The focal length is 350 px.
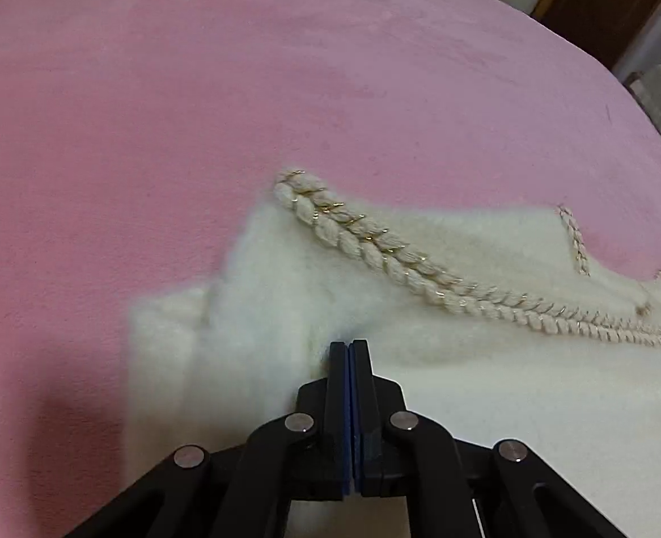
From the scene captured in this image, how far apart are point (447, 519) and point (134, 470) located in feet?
0.327

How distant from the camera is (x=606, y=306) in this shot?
6.73 inches

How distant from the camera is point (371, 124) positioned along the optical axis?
0.210 metres

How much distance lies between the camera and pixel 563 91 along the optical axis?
40.7 centimetres

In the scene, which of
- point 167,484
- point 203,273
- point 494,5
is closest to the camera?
point 167,484

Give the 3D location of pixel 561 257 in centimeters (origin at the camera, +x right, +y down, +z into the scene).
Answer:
(14.3, -0.7, 18.3)

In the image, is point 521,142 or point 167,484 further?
point 521,142

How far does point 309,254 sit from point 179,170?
0.082m

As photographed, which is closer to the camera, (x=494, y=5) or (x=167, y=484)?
(x=167, y=484)

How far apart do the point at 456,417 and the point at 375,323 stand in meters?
0.050

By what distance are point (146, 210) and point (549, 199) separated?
26.6cm

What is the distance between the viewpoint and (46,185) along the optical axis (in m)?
0.134

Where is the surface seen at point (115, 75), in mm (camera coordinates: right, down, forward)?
(-153, -136, 185)

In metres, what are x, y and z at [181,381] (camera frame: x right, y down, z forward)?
(-0.051, 0.038, 0.107)

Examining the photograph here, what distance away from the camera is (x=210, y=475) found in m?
0.064

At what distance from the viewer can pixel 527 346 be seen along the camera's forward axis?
0.469ft

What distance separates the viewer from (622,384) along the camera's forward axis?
15.1cm

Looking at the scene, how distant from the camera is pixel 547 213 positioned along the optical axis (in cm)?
20.5

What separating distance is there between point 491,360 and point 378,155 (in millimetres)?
127

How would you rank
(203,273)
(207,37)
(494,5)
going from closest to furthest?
1. (203,273)
2. (207,37)
3. (494,5)

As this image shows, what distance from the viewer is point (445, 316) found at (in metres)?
0.137

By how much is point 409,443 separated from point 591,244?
239 millimetres

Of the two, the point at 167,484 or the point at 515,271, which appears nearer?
the point at 167,484
